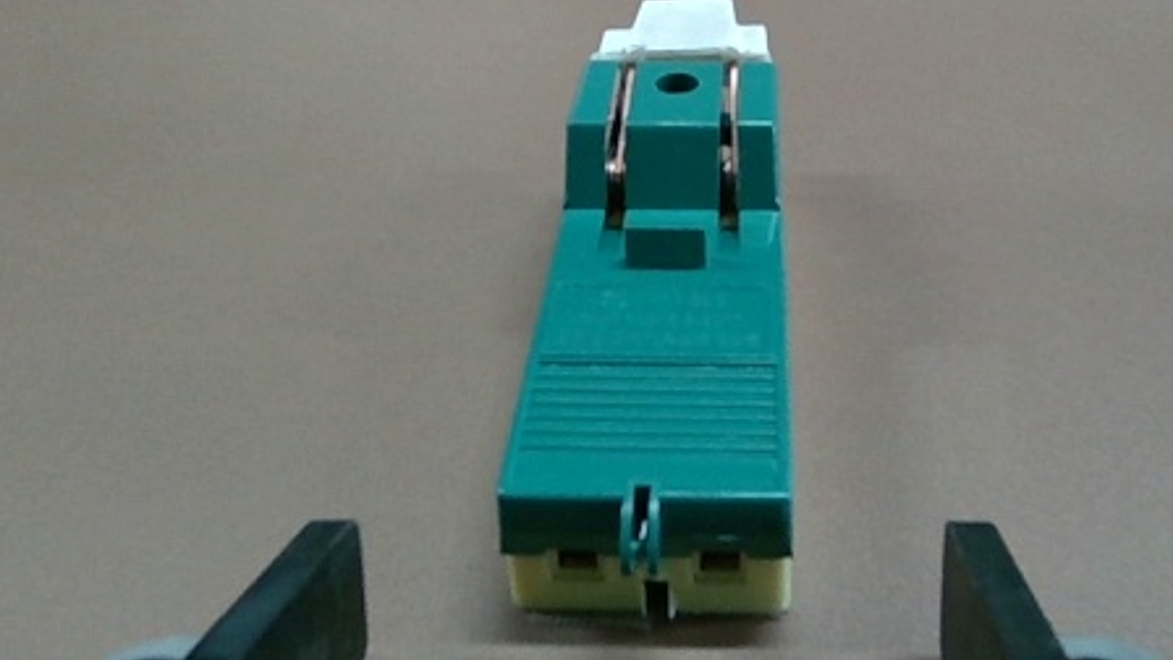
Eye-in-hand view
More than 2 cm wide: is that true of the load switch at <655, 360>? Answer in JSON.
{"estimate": true}

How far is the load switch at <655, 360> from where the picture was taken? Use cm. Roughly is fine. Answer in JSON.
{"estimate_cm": 17}

